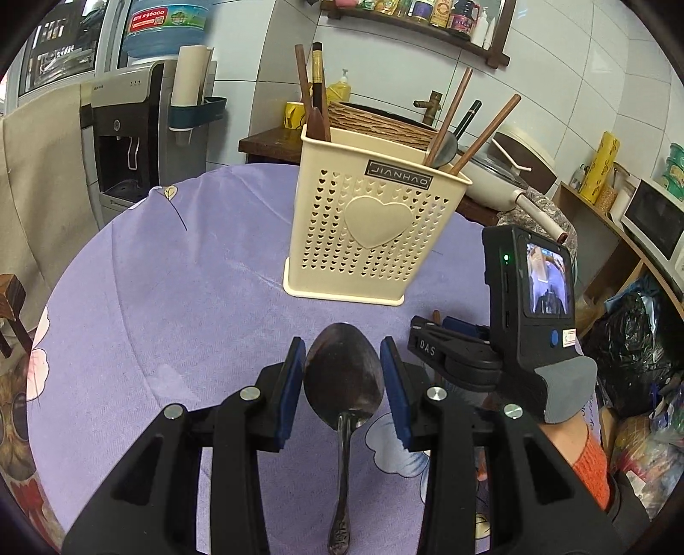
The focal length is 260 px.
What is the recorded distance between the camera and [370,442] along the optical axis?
0.167 meters

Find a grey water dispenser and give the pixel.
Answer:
(128, 141)

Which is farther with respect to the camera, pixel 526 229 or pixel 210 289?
pixel 210 289

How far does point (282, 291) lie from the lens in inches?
10.24

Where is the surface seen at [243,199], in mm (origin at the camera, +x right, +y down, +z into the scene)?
(-150, -118, 371)

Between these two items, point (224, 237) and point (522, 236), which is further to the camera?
point (224, 237)

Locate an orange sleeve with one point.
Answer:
[592,461]

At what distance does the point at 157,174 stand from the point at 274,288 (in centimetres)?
61.2

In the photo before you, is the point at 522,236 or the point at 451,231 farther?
the point at 451,231

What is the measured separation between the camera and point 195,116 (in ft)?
1.625

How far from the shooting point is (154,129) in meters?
0.464

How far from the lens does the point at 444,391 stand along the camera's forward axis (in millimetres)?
77

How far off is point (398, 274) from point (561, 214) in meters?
0.744

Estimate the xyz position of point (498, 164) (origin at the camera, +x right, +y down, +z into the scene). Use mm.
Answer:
(470, -337, 638)

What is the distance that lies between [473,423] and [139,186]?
86.4 centimetres

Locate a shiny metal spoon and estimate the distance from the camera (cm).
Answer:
(343,376), 10.4 cm

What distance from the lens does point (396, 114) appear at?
2.823 ft

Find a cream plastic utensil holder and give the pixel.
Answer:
(372, 222)

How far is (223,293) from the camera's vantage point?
238 mm

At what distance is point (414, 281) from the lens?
0.323 metres

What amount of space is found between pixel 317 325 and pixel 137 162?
2.328ft
